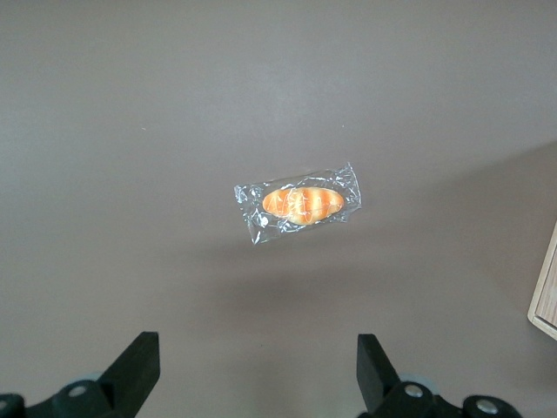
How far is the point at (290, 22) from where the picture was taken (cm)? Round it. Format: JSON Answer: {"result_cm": 53}
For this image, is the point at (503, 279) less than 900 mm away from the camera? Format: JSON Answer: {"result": true}
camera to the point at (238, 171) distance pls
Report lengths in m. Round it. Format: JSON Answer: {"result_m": 0.57}
